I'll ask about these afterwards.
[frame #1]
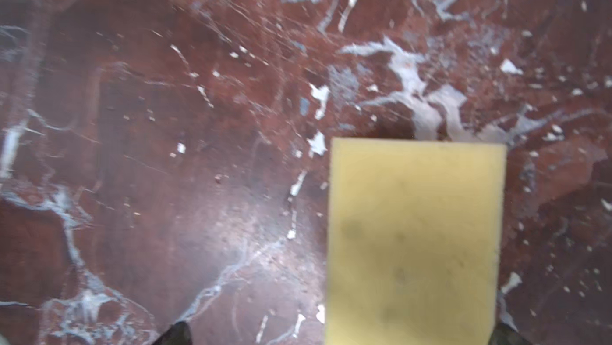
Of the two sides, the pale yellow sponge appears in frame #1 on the right.
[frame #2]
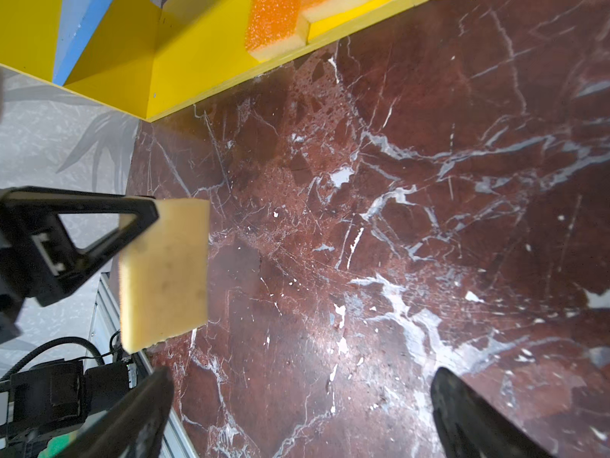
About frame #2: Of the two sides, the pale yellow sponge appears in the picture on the left.
